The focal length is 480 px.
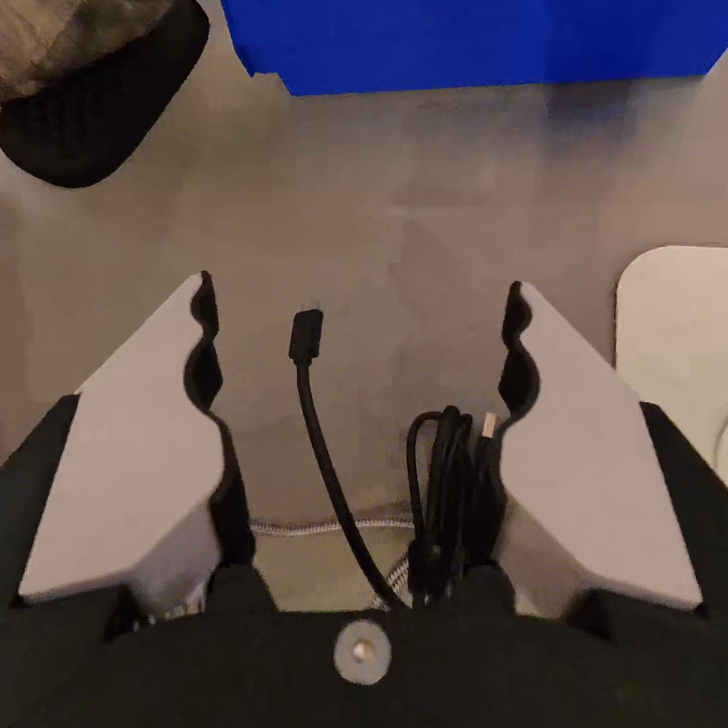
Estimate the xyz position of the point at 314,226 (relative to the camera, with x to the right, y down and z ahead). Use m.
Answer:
(-0.032, -0.091, 0.303)

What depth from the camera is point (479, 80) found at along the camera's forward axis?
29.1 centimetres

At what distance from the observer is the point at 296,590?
0.26 metres

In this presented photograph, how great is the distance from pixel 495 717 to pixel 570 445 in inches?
1.72

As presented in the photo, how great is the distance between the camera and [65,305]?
326mm

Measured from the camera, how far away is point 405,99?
12.23 inches

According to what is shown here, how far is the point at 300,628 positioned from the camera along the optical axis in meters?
0.05

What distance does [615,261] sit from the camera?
0.855 ft

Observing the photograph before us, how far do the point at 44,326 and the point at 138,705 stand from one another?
1.132ft

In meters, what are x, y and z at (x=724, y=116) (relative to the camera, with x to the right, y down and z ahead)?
(0.209, -0.145, 0.265)

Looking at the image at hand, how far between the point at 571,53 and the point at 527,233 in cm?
10.7

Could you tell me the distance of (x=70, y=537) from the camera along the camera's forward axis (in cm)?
6.6

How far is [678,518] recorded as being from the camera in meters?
0.07

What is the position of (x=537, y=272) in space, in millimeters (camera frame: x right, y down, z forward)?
(99, -53, 268)

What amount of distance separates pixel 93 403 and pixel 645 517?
0.09 meters

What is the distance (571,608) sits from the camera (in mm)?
67
